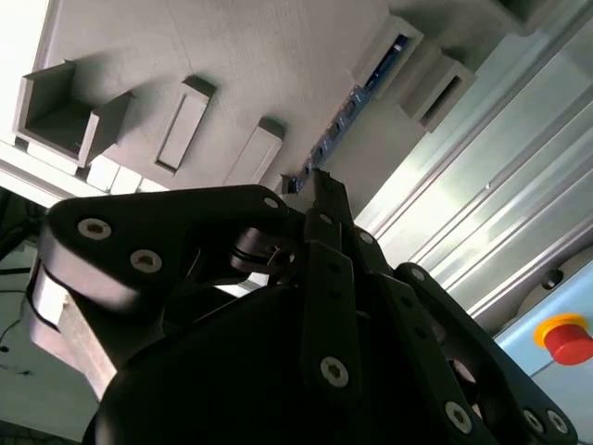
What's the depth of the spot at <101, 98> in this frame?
About 21.4 cm from the camera.
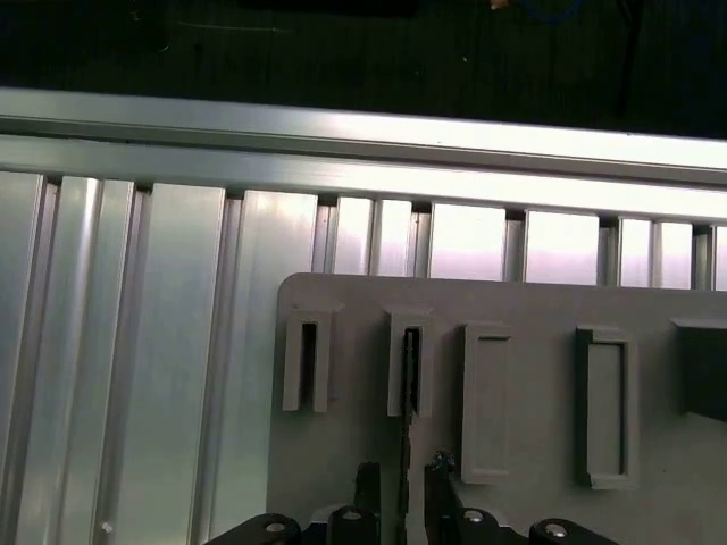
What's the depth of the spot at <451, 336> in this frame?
About 17.8 cm from the camera.
